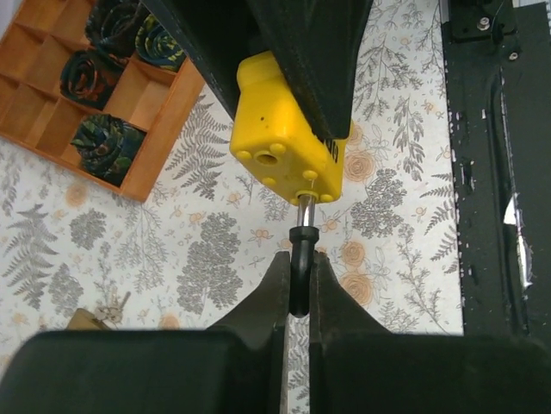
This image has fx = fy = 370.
I need to know which is nearer the camera, the surface at <348, 269> or the key near <302, 250>.
the key near <302, 250>
Range to the surface at <194, 396>?
3.1 cm
Depth estimate for the surface at <405, 211>, please.
41.4 cm
The surface at <510, 87> vs the surface at <93, 276>, which is nearer the lens?
the surface at <510, 87>
Estimate depth: the surface at <445, 213>.
40.0 cm
how far away is the surface at <535, 80> from the camera in this shot
39.5 cm
